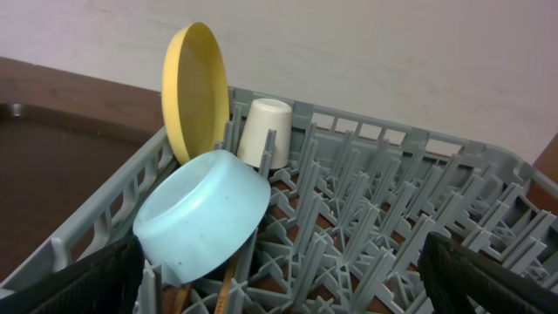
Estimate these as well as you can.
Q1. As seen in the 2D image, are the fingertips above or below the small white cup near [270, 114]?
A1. below

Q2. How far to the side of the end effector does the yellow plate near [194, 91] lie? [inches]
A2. 4.1 in left

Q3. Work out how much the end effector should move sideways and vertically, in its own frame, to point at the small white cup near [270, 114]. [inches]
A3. 0.4 in left, 1.4 in down

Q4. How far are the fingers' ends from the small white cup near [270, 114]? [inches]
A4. 11.6 in

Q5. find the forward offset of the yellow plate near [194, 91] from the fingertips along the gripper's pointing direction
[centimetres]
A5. 28.6 cm

